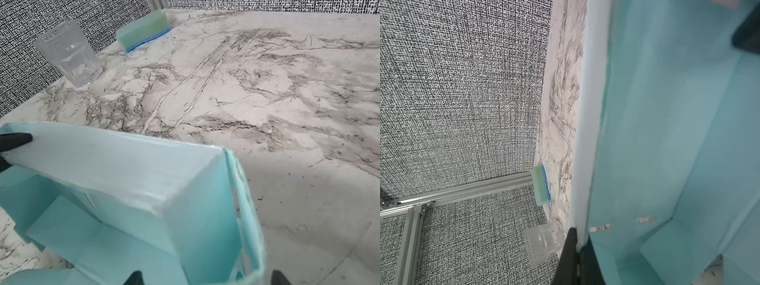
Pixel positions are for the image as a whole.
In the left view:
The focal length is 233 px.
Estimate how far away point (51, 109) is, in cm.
43.1
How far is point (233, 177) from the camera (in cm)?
8.8
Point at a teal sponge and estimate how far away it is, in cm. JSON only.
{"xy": [144, 31], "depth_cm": 48.4}
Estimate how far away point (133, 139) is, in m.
0.105
